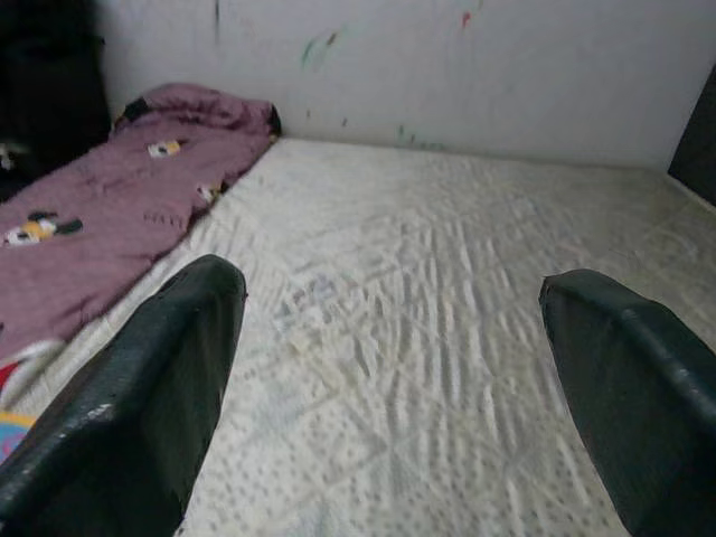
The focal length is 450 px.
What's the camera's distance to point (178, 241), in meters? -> approx. 0.886 meters
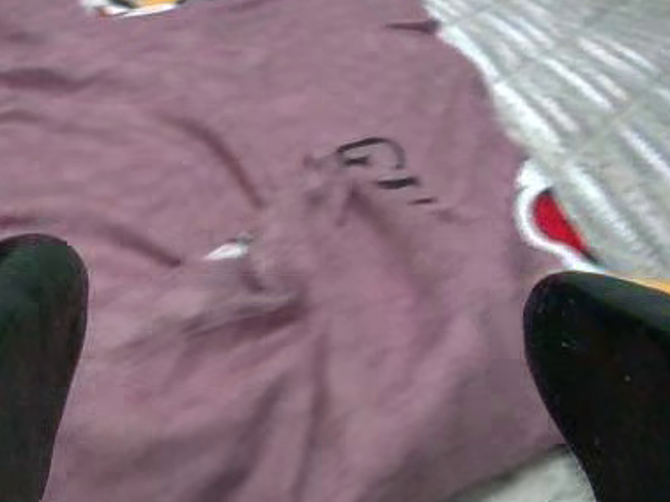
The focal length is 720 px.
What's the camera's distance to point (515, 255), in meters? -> approx. 0.321 meters
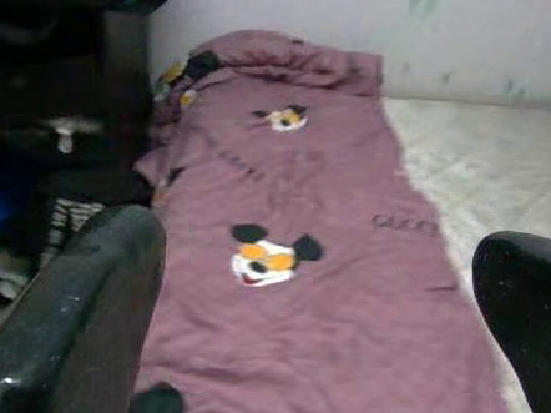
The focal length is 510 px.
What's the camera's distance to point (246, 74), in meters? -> approx. 1.232 meters
